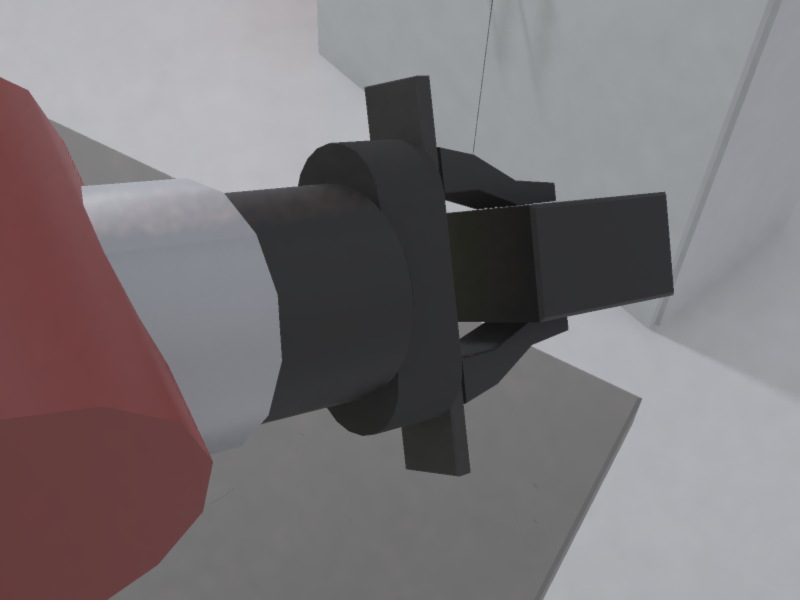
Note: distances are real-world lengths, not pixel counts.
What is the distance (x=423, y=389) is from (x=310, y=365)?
0.165 ft

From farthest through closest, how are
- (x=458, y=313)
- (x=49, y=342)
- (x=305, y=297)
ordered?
(x=458, y=313) → (x=305, y=297) → (x=49, y=342)

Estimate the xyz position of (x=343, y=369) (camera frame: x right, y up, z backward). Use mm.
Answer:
(-15, -18, -311)

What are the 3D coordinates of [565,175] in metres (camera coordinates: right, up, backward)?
(0.225, 0.170, -1.627)

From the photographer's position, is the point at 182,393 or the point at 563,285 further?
the point at 563,285

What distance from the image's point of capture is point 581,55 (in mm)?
1464

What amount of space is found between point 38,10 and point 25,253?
6.284 feet

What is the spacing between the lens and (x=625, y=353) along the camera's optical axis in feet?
5.42

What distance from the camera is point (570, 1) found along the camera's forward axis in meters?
1.43

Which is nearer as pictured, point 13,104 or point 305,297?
point 13,104

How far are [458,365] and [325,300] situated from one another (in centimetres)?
6.4

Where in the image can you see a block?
[560,257]

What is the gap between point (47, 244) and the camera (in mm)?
241

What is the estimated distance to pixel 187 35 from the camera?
198.8cm

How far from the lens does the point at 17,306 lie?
22.4cm

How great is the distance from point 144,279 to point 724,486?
4.534 feet

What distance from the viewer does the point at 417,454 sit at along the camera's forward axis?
370 mm

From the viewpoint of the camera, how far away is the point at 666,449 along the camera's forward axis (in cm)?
156.6
